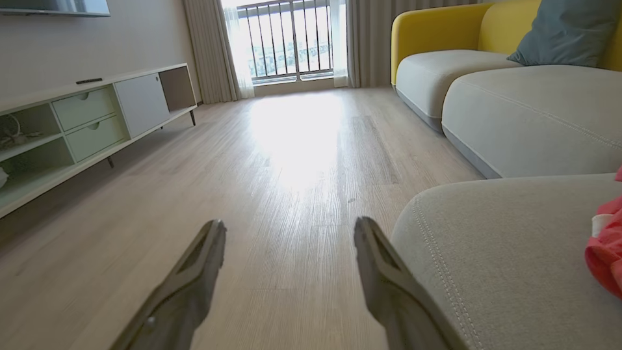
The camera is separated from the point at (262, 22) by 329.4 cm.
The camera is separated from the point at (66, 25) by 168.0 cm.
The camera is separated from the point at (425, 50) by 253.3 cm.
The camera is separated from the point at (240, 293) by 81.2 cm.
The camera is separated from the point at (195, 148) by 201.4 cm.
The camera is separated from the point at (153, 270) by 92.0 cm.
